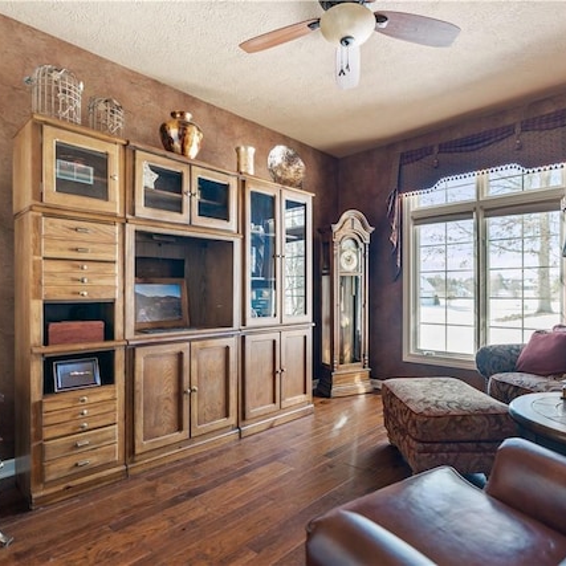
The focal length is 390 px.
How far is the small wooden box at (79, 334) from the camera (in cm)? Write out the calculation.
Edges: (47, 334), (104, 330)
True size ≈ 32.7 cm
Size in pixels = √((104 − 47)² + (334 − 330)²) = 57 px
Depth = focal length × true size / size in pixels = 390 × 32.7 / 57 = 223.7 cm
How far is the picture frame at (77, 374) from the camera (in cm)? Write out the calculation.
Edges: (53, 377), (100, 371)
True size ≈ 27.2 cm
Size in pixels = √((100 − 53)² + (377 − 371)²) = 47 px
Depth = focal length × true size / size in pixels = 390 × 27.2 / 47 = 225.7 cm
